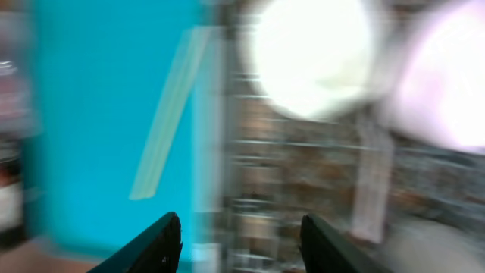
Ignoring sideways offset, the dish rack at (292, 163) is ahead of the fingertips along the approach axis by 176 mm.
The off-center distance of the dish rack from the gripper centerline is 59 mm to the right.
